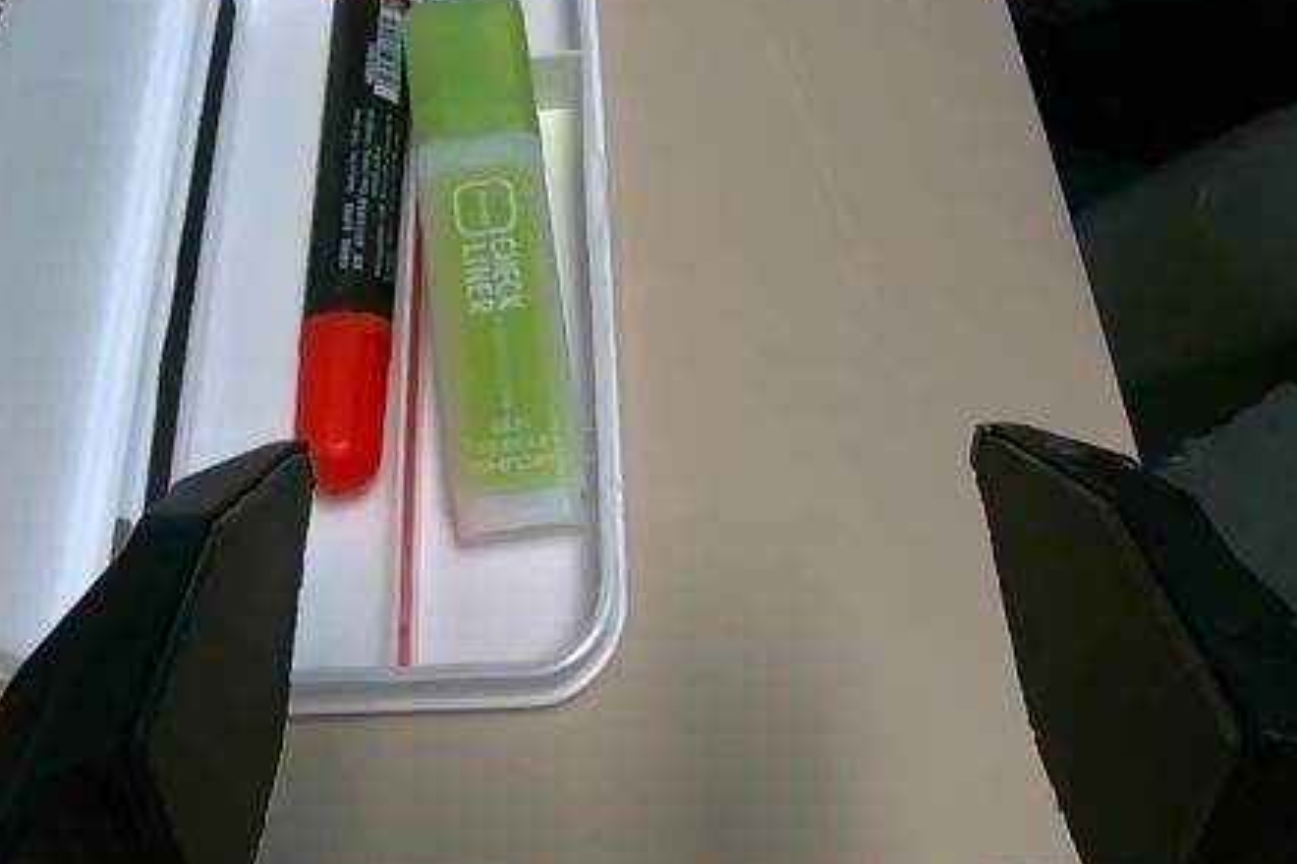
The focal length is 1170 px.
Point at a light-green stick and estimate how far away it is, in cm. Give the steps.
Pixel: (487, 258)
Edge pixels: (424, 276), (555, 260)
Apparent size = sqrt((555 - 424)**2 + (276 - 260)**2) = 132 px
Actual size ~ 2.6 cm
Depth = focal length * actual size / apparent size = 1170 * 2.6 / 132 = 23.0 cm
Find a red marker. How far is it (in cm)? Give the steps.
Pixel: (352, 275)
Edge pixels: (311, 233), (399, 240)
Apparent size = sqrt((399 - 311)**2 + (240 - 233)**2) = 88 px
Actual size ~ 1.7 cm
Depth = focal length * actual size / apparent size = 1170 * 1.7 / 88 = 22.6 cm
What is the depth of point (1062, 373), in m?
0.228
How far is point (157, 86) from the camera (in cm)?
24.7
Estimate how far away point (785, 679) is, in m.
0.201
